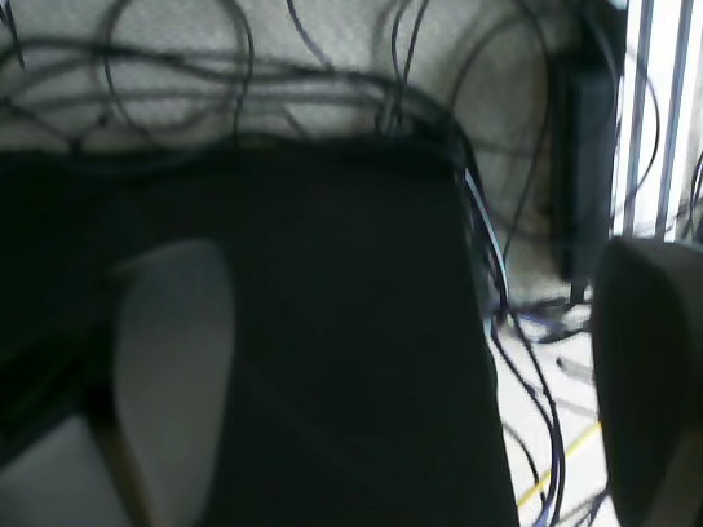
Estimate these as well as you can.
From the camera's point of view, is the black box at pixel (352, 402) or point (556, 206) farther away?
point (556, 206)
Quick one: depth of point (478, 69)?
57.1 centimetres
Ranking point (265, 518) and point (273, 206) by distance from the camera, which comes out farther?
point (273, 206)
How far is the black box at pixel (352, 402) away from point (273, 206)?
22.2 centimetres
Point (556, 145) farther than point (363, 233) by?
11.4 centimetres
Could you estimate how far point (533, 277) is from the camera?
63.8 centimetres
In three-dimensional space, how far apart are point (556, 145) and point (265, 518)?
42.4 centimetres
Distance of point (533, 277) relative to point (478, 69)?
19.2 centimetres
